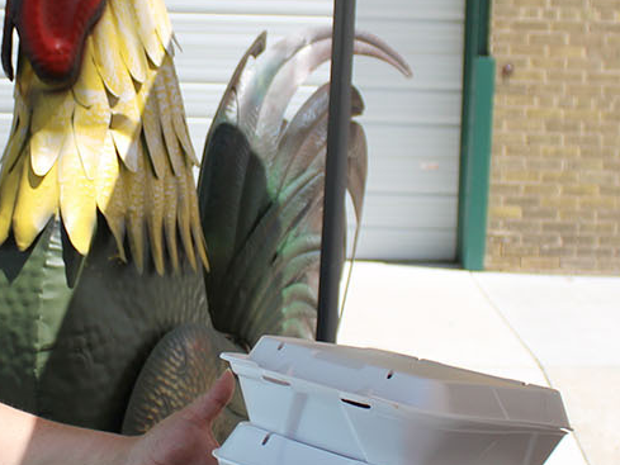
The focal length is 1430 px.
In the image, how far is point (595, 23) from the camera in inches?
382

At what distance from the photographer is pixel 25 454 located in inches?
75.3

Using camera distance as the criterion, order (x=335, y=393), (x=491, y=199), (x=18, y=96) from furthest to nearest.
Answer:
(x=491, y=199), (x=18, y=96), (x=335, y=393)

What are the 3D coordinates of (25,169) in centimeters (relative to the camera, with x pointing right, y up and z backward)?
(-59, 13, -291)

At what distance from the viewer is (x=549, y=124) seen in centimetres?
976

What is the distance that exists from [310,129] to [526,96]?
6277 mm

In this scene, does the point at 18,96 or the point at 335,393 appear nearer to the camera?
the point at 335,393

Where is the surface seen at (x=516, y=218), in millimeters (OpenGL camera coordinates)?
(1347, 84, -9789)

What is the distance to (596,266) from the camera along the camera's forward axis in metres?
9.92

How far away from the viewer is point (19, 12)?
2.88m

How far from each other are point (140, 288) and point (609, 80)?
7314 millimetres

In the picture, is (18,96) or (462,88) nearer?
(18,96)

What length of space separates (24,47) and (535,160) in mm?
7158

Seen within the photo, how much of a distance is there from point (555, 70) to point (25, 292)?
731cm

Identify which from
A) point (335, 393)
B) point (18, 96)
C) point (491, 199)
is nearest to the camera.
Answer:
point (335, 393)

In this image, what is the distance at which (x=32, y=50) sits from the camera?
2876 mm

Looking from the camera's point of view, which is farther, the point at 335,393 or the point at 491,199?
the point at 491,199

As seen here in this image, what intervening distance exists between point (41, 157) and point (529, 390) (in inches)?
54.9

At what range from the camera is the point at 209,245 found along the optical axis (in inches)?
139

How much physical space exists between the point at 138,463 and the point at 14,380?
2.95 ft

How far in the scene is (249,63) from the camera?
3706 mm

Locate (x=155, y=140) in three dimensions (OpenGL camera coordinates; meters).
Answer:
(-0.33, 0.19, -3.00)

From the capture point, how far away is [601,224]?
9.88m
